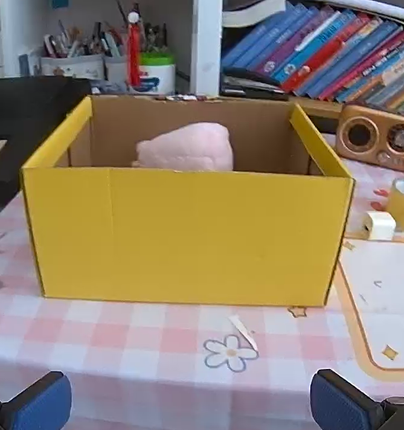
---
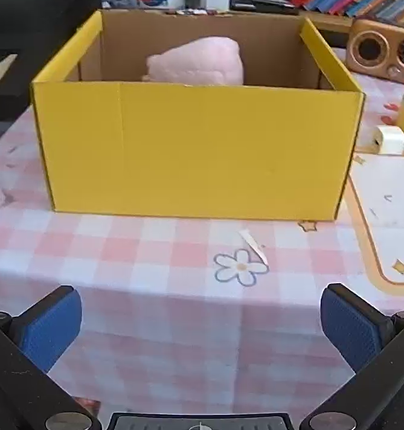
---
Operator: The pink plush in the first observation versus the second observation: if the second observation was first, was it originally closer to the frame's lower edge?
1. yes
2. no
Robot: 2
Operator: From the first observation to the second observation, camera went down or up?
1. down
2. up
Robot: 1
